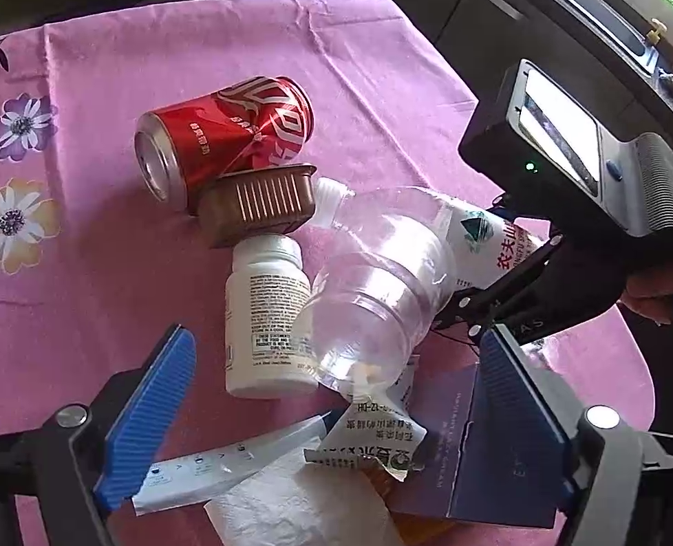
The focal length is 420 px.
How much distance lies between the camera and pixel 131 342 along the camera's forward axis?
0.711 feet

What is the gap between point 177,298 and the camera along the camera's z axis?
0.777 ft

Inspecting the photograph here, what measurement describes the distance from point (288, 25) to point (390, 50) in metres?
0.119

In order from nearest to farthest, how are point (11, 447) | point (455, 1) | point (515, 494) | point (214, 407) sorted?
point (11, 447) → point (515, 494) → point (214, 407) → point (455, 1)

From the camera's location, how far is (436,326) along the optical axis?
0.933 feet

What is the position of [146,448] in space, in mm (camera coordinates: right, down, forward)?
(-43, 42, 86)

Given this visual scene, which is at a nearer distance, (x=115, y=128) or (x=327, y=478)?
(x=327, y=478)

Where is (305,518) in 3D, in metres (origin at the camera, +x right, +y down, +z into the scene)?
(-0.014, 0.112, 0.168)

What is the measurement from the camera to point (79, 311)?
8.37 inches

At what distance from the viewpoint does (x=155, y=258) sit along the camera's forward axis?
9.56 inches

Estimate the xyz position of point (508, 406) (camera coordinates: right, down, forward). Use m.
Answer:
(0.044, 0.036, 0.101)

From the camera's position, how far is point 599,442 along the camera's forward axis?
69 millimetres

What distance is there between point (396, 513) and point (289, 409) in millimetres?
83

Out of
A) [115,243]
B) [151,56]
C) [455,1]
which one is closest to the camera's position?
[115,243]

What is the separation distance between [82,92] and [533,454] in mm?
361

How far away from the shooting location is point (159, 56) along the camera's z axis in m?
0.313

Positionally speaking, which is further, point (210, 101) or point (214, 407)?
point (210, 101)

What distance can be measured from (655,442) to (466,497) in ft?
0.372

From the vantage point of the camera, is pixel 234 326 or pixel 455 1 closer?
pixel 234 326

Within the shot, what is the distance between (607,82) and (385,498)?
0.781 meters

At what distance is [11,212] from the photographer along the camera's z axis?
21.8 centimetres

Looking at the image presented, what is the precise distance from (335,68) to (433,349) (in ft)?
0.921

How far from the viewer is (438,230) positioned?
24.1 centimetres
